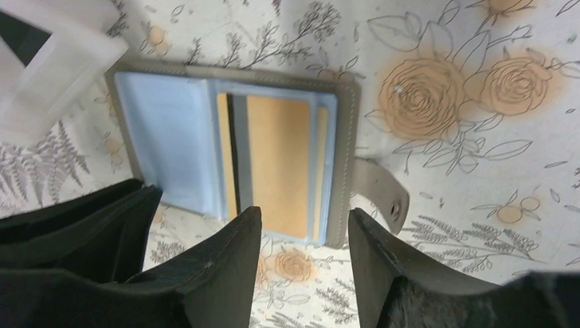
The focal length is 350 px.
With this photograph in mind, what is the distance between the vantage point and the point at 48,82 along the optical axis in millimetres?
195

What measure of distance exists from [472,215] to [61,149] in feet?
0.972

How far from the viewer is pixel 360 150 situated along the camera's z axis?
18.9cm

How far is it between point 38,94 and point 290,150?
147mm

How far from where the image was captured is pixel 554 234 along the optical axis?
16.9 centimetres

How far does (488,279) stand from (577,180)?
0.238 feet

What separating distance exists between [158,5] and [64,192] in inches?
7.61

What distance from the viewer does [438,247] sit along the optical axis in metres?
0.196

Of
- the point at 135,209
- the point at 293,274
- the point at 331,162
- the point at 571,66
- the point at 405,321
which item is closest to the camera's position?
the point at 405,321

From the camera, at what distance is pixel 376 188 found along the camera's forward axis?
7.64 inches

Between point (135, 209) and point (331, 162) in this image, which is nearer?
point (331, 162)

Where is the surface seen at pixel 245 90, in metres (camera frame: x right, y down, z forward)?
(-0.025, -0.042, 0.199)

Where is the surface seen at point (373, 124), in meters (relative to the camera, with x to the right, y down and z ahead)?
(0.044, -0.021, 0.181)

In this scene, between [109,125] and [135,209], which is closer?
[135,209]

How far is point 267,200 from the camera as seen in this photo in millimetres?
223

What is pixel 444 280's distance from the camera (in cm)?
7.0

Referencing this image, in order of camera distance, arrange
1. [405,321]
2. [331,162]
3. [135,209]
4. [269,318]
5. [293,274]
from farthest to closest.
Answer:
[269,318]
[293,274]
[135,209]
[331,162]
[405,321]

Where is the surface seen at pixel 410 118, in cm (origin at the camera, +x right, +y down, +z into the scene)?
(6.1, -2.3, 17.2)

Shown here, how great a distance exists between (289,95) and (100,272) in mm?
150

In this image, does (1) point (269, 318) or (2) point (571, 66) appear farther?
(1) point (269, 318)

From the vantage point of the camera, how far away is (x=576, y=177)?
155 millimetres

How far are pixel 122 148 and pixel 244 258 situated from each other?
7.21 inches

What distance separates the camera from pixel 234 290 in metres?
0.097
